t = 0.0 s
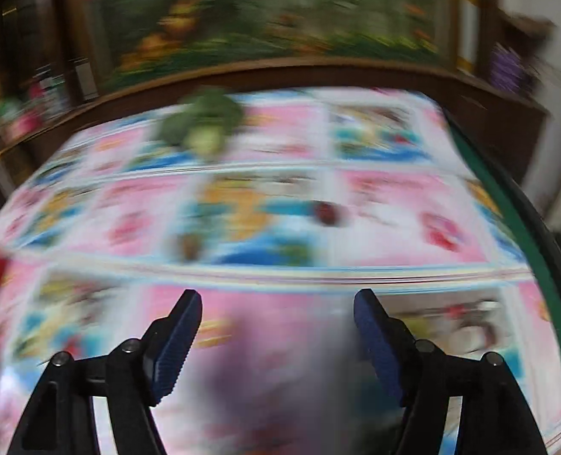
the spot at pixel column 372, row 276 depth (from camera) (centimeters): 17
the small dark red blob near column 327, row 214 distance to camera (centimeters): 22
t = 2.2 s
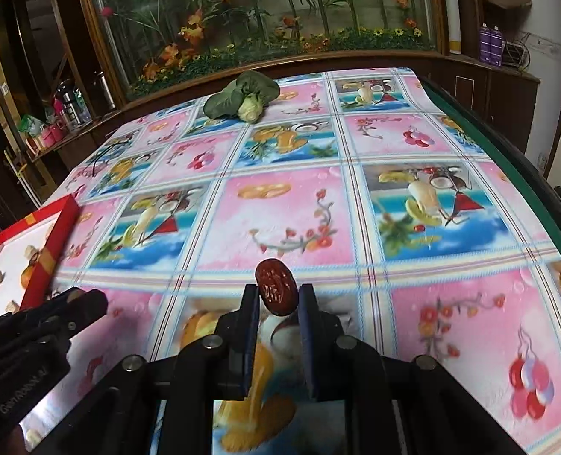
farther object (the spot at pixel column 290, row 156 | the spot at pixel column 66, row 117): spot at pixel column 66, row 117
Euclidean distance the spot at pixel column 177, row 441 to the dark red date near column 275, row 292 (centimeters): 8
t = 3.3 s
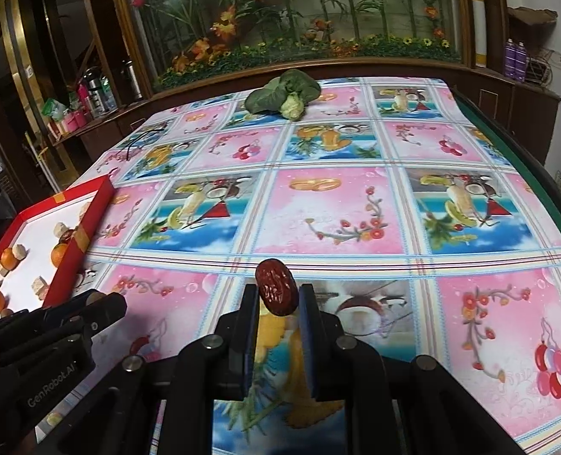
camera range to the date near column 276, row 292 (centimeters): 11
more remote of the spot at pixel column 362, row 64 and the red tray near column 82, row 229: spot at pixel column 362, row 64
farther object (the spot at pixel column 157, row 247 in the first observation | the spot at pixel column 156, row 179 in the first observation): spot at pixel column 156, row 179 in the first observation
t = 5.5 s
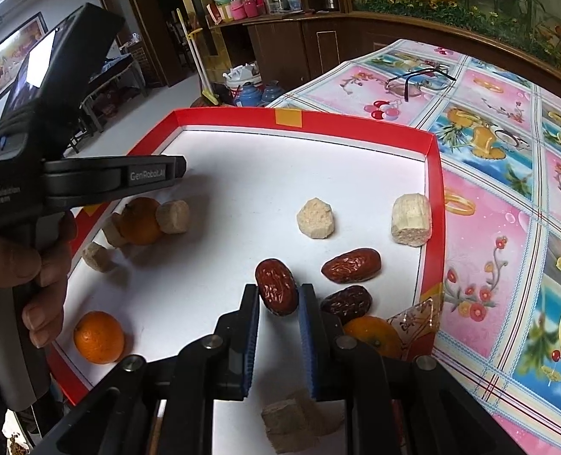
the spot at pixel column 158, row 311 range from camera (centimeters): 14
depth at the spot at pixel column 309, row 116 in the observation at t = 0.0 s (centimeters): 34
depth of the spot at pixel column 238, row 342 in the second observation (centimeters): 7
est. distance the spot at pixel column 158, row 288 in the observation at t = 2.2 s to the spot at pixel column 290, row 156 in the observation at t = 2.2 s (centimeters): 20
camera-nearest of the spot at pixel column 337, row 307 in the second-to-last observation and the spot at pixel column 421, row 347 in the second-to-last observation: spot at pixel column 421, row 347 in the second-to-last observation
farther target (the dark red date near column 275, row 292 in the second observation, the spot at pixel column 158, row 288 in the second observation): spot at pixel column 158, row 288 in the second observation
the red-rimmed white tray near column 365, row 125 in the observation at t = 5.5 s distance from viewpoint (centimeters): 19
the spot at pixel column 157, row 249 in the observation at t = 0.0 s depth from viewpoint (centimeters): 20
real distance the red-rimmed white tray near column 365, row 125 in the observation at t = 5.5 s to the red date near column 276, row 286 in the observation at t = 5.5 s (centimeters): 15
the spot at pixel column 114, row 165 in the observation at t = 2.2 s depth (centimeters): 43
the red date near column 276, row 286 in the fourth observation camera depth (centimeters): 11
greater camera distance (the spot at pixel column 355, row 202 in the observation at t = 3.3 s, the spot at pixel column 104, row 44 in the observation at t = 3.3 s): spot at pixel column 104, row 44 in the observation at t = 3.3 s
